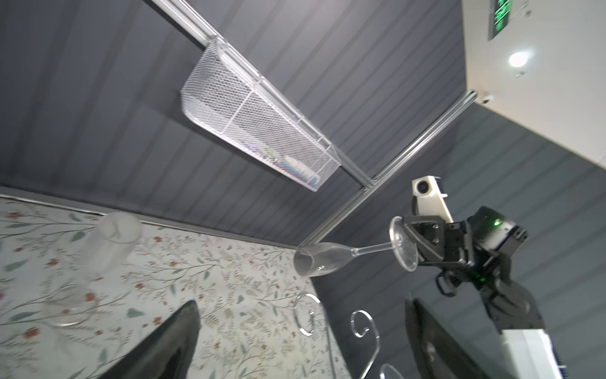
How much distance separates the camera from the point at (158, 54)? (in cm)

38.8 cm

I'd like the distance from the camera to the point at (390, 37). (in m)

0.538 m

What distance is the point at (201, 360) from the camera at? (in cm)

45.5 cm

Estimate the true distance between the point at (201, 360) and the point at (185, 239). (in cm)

29.3 cm

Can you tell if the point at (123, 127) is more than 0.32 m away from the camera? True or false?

true

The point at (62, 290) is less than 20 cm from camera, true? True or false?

false

